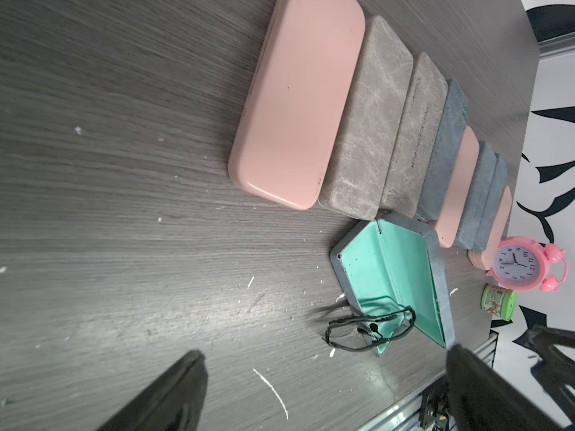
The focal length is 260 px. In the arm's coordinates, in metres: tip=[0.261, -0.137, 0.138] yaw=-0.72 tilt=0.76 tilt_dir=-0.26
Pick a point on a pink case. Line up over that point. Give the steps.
Pink case: pixel (302, 78)
Where the gripper would land: (212, 274)
Offset right in the image ≈ 0.056 m
Offset up in the image ≈ 0.127 m
Image right, in the arm's axes = (cos(yaw), sin(yaw)) = (cos(-0.72), sin(-0.72)) = (0.752, -0.659)
Image up, in the arm's axes = (-sin(yaw), cos(yaw)) = (0.659, 0.752)
Move = offset right × image right + offset up × image up = 0.056 × (0.752, -0.659) + 0.127 × (0.659, 0.752) = (0.126, 0.059) m
Target = tip + move = (0.261, -0.137) + (0.126, 0.059) = (0.387, -0.078) m
Length of the move = √(0.126² + 0.059²) = 0.139 m
Lined up already (within 0.02 m)? 0.139 ≥ 0.02, so no
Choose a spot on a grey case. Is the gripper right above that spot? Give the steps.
Grey case: pixel (353, 185)
Where the gripper would land: (212, 274)
Offset right in the image ≈ 0.111 m
Offset up in the image ≈ 0.059 m
Image right, in the arm's axes = (cos(yaw), sin(yaw)) = (cos(-0.72), sin(-0.72)) = (0.752, -0.659)
Image up, in the arm's axes = (-sin(yaw), cos(yaw)) = (0.659, 0.752)
Move = offset right × image right + offset up × image up = 0.111 × (0.752, -0.659) + 0.059 × (0.659, 0.752) = (0.122, -0.029) m
Target = tip + move = (0.261, -0.137) + (0.122, -0.029) = (0.383, -0.166) m
Length of the move = √(0.122² + (-0.029)²) = 0.125 m
Lined up (within 0.02 m)? 0.125 ≥ 0.02, so no
